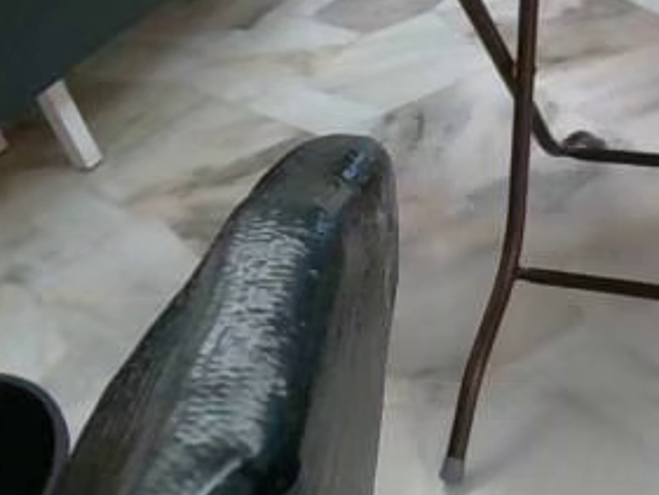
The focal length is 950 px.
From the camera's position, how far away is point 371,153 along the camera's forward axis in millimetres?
88

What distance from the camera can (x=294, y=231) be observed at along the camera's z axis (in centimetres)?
6.9

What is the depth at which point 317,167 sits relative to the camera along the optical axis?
8.1 cm

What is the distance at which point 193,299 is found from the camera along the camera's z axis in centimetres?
6.8
